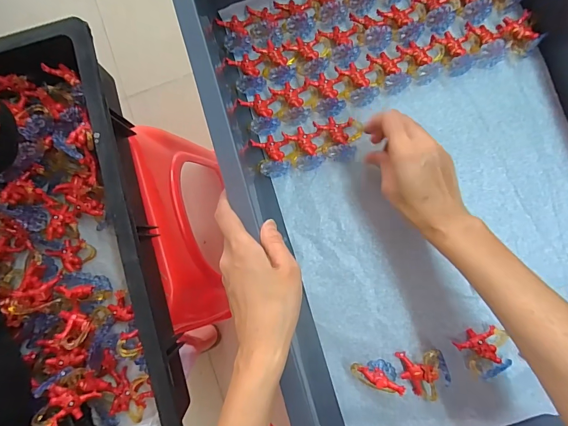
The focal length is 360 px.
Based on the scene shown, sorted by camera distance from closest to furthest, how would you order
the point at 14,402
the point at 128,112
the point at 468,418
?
the point at 14,402
the point at 468,418
the point at 128,112

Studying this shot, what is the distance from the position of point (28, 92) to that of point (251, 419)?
0.420 meters

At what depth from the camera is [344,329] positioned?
0.428 meters

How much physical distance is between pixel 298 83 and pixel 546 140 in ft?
1.003

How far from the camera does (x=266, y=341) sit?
277 millimetres

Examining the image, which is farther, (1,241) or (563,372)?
(1,241)

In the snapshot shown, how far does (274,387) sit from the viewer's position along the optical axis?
0.272m

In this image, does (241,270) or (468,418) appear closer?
(241,270)

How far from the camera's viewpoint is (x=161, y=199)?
0.480 metres

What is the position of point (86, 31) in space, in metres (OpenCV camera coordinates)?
(-0.200, -0.183, 0.365)

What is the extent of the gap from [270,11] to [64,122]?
0.283 meters

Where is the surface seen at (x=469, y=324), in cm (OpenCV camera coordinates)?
(21.5, 12.9, 41.9)

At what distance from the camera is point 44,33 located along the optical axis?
361 mm

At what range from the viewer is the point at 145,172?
46.7 centimetres

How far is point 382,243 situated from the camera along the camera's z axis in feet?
1.415

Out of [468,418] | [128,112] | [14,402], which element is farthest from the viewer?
[128,112]

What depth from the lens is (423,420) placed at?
0.414 metres

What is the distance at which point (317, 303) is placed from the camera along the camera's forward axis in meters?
0.432

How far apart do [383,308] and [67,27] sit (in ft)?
1.482

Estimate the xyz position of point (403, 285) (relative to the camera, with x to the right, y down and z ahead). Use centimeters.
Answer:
(14.3, 8.6, 43.3)

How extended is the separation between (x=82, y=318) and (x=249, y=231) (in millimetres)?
222

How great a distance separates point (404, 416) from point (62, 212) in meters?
0.464

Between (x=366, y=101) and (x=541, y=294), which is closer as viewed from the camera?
(x=541, y=294)
